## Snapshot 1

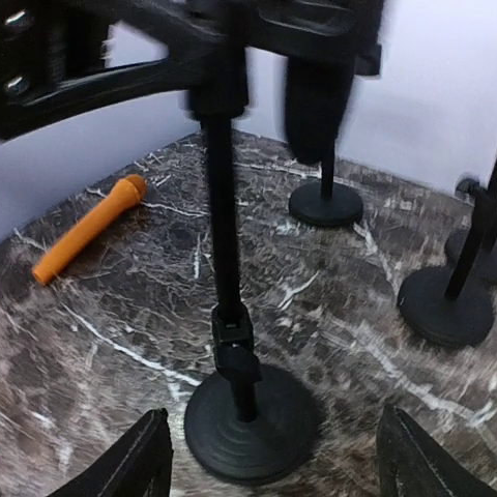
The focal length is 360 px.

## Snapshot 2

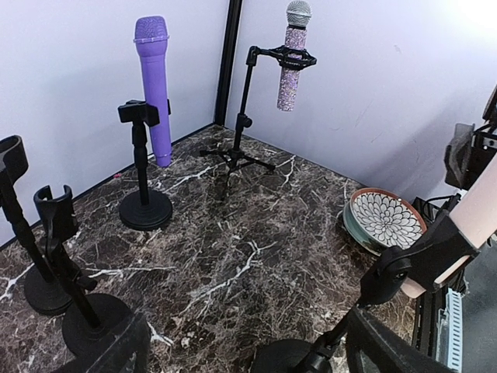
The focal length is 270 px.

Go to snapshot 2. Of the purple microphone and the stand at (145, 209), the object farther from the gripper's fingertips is the stand.
